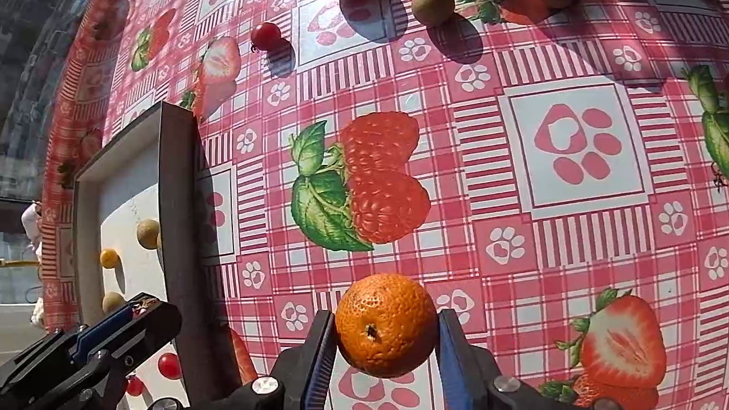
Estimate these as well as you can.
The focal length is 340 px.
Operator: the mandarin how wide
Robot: About 0.033 meters across.
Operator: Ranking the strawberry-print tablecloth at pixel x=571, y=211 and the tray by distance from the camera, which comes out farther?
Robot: The tray is more distant.
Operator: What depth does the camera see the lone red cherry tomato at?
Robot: Looks like 0.208 meters.
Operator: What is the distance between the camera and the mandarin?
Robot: 0.104 meters, roughly.
